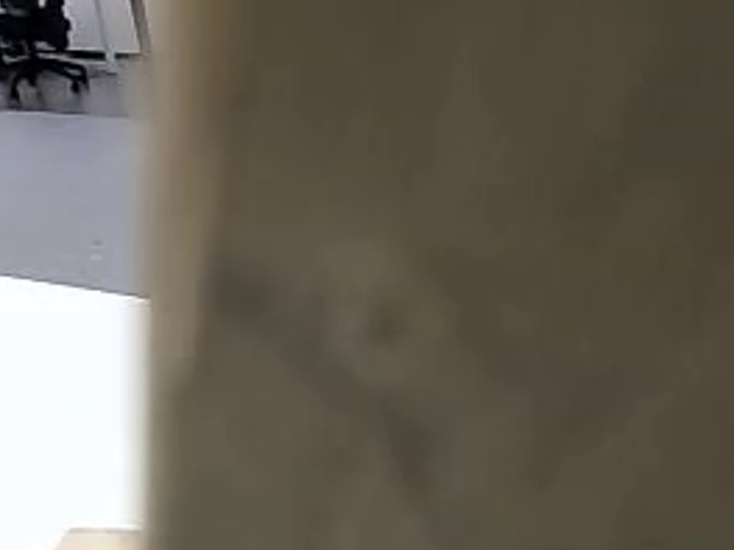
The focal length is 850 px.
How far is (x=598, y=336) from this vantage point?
0.043 metres

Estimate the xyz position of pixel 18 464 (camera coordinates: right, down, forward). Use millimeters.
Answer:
(-144, 79, 359)

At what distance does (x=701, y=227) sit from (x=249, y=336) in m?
0.024

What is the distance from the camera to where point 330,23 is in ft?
0.142

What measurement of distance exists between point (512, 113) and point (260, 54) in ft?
0.040

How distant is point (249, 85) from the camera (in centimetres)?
4.3

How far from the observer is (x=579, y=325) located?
0.043 meters

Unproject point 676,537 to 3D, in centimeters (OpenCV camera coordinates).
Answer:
(1.8, 1.5, 4.6)

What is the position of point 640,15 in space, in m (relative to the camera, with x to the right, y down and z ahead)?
(0.013, -0.012, 0.043)

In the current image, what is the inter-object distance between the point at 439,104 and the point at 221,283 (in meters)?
0.014

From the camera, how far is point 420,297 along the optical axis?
0.043m

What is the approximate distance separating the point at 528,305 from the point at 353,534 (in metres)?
0.018

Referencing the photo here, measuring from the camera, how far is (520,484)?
0.046 m

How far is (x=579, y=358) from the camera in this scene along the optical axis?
43mm

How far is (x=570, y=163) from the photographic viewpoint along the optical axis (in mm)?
41

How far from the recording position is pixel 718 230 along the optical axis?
4.2cm
